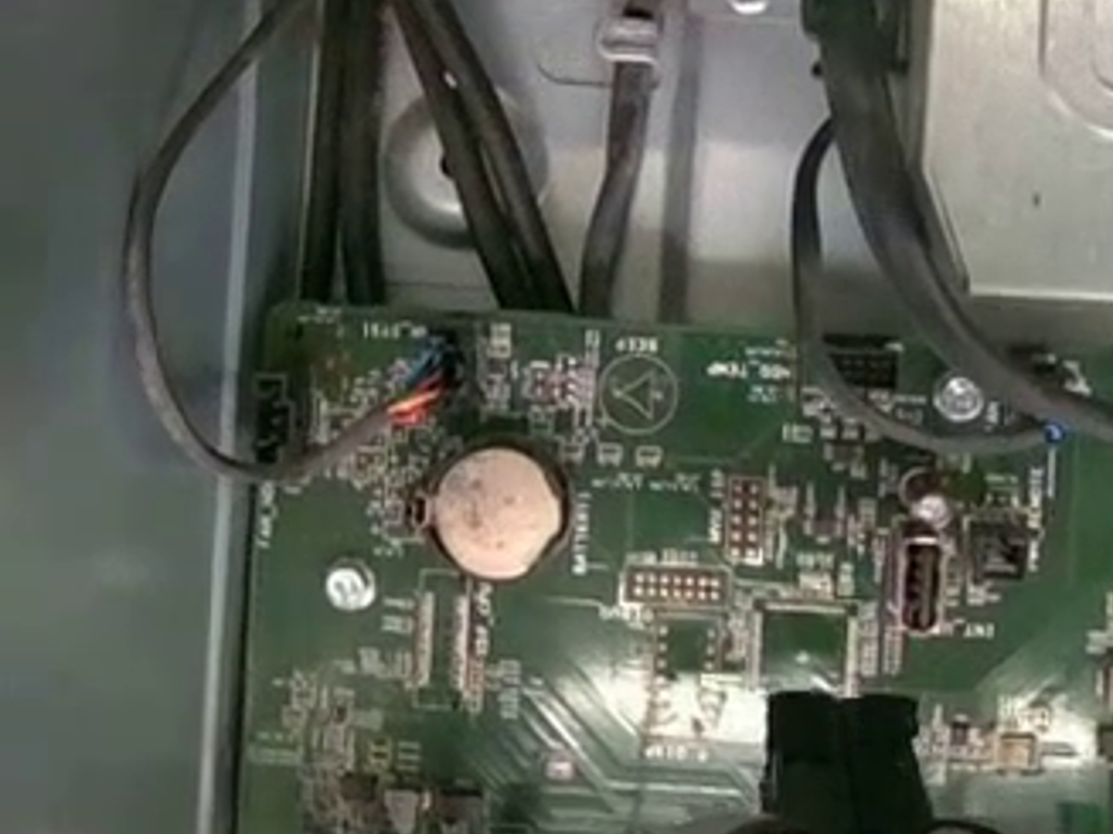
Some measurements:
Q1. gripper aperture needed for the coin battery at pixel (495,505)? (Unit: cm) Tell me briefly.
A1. 2.1 cm

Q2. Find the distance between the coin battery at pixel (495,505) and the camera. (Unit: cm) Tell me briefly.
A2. That's 20.7 cm.

